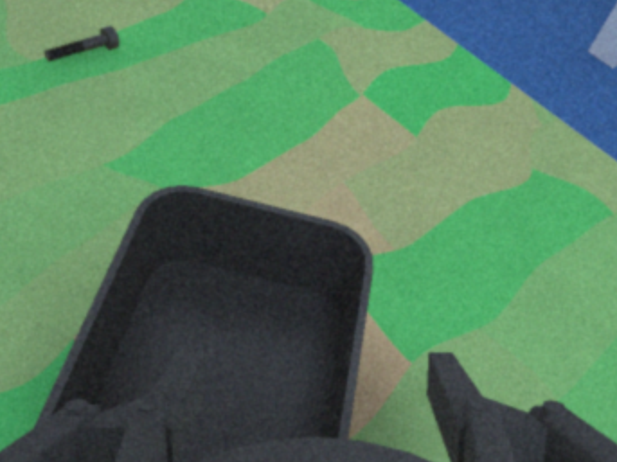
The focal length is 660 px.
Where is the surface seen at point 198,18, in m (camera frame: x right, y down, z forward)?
(-0.061, -0.119, 0.372)

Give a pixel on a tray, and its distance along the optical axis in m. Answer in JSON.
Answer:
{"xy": [232, 310], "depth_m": 0.257}

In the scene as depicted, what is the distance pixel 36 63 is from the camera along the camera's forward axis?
328mm

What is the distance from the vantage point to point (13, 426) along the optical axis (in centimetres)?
22.1

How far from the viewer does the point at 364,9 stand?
405mm

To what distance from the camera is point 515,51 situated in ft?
5.805

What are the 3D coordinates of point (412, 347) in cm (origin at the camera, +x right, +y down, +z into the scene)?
(4.2, 4.7, 26.4)

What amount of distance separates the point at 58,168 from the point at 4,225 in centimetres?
3.6

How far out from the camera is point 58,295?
253mm

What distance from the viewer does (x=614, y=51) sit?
1.767 metres

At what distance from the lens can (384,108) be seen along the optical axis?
35.1cm

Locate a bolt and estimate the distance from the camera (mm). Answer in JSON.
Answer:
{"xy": [85, 44], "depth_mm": 331}

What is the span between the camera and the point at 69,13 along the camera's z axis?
35.6 cm
